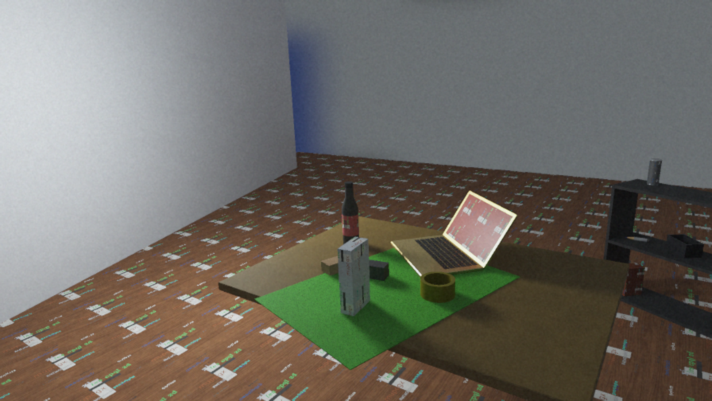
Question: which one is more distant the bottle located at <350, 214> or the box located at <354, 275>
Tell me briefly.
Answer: Looks like the bottle.

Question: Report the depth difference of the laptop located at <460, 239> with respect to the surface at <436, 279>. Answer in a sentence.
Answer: The laptop located at <460, 239> is farther by 0.28m.

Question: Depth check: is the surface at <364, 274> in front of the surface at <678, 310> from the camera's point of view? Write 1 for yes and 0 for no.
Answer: 1

